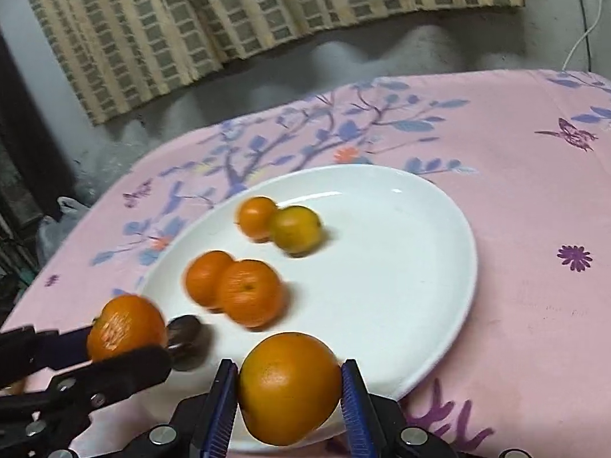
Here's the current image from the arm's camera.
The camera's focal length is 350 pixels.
Question: In a left-right mirrored copy of the photo, which side of the orange seen at x=288, y=387 is the wrinkly dark fruit seen at x=187, y=336 on, right or left?
a: right
b: left
Answer: a: right

Question: Would it be accurate to say the orange seen at x=288, y=387 is farther from the camera than the wrinkly dark fruit seen at x=187, y=336?
a: no
b: yes
Answer: a: no

Question: Between saying the wrinkly dark fruit seen at x=187, y=336 is on the photo's right and saying it is on the photo's left, which is the mistake, the second or the first?
a: the first
b: the second
Answer: a: the first

Question: A shout from the camera bounces off each object. Which of the orange seen at x=288, y=387 or the wrinkly dark fruit seen at x=187, y=336 sends its echo back quicker?
a: the orange
b: the wrinkly dark fruit
Answer: a: the orange

